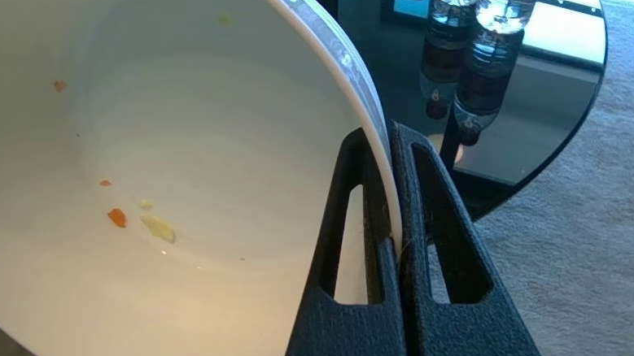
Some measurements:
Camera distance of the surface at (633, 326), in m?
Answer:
0.805
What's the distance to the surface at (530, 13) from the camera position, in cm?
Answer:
57.0
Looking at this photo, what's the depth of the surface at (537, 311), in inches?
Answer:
32.4
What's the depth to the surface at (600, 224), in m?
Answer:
0.926
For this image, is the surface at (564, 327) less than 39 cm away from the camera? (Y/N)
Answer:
N
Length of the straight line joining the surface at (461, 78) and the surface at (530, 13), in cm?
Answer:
11.7
